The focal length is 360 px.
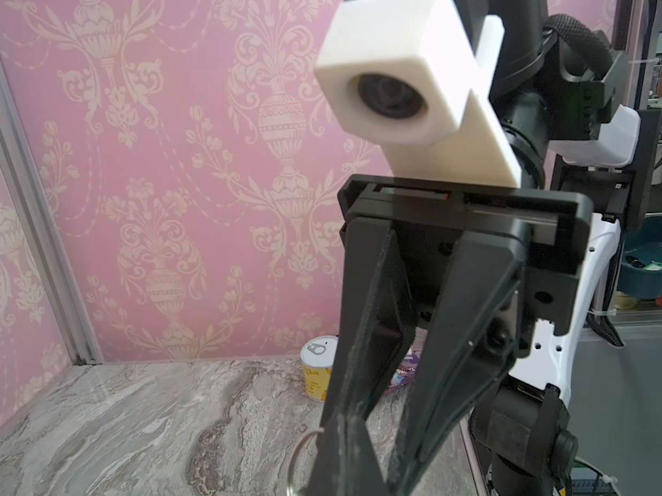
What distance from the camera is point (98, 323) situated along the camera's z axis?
2.583ft

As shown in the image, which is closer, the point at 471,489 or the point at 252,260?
the point at 471,489

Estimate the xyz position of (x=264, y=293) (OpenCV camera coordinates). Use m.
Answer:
(-0.129, 0.081, 0.726)

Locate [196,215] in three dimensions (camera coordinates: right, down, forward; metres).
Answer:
(-0.248, -0.058, 0.681)

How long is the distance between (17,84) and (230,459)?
0.669 metres

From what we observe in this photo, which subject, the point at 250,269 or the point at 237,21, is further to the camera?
the point at 250,269

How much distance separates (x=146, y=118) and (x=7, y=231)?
1.014ft

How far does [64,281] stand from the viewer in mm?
736

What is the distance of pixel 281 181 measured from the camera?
643 millimetres

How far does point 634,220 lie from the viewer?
375 millimetres

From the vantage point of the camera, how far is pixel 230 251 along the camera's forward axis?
701mm

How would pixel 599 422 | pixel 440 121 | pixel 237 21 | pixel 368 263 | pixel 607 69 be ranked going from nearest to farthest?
pixel 440 121
pixel 368 263
pixel 607 69
pixel 599 422
pixel 237 21

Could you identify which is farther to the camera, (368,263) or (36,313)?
(36,313)

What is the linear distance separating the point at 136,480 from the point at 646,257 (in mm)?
1007

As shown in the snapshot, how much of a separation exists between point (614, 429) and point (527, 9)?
538 millimetres

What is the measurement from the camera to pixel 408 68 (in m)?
0.076

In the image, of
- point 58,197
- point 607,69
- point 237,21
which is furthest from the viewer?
point 58,197

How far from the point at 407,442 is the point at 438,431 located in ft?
0.068

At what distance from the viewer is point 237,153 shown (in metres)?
0.632

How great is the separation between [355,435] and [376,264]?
60 millimetres

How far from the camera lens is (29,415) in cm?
63.5

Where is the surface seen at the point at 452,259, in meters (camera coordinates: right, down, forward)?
(0.042, 0.003, 0.122)

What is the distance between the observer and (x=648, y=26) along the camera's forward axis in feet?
1.528
